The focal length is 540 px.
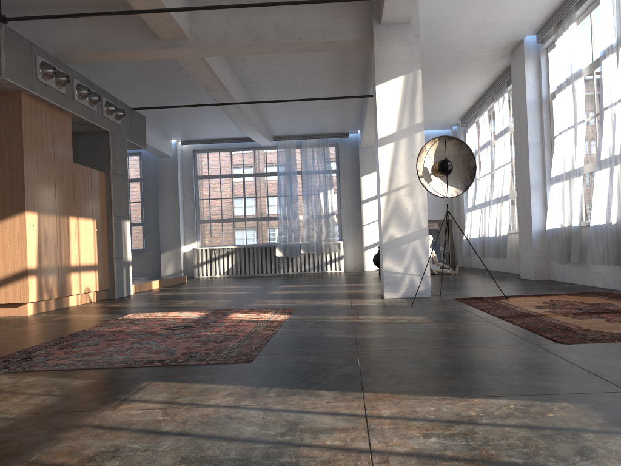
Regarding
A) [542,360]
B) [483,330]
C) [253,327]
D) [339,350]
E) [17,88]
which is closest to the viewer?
[542,360]

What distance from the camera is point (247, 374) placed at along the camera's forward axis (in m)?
2.84

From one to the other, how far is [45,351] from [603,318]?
4211 mm

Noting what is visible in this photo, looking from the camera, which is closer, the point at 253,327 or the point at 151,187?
the point at 253,327

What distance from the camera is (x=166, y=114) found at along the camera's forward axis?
41.4ft

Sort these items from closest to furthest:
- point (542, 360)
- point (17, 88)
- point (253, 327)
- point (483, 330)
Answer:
point (542, 360), point (483, 330), point (253, 327), point (17, 88)

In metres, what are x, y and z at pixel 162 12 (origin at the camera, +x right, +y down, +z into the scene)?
(-1.87, -2.54, 5.88)

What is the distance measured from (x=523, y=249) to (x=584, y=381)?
721cm

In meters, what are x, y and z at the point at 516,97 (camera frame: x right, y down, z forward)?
(3.18, -2.55, 9.30)

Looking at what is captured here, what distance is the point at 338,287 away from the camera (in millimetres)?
8971

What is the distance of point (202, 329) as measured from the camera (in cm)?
458

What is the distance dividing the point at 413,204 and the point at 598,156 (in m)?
2.36

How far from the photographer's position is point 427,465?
157 cm

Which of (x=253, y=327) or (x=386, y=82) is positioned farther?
(x=386, y=82)

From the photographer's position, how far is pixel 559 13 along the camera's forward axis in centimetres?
774

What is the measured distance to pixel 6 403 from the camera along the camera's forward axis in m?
2.47

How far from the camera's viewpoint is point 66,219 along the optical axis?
292 inches

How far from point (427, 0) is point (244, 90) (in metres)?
4.78

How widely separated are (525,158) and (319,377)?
24.3 feet

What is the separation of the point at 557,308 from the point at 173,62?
7.42 m

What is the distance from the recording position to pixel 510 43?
902 centimetres

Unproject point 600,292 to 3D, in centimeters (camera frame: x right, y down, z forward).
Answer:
(316, 56, 636)
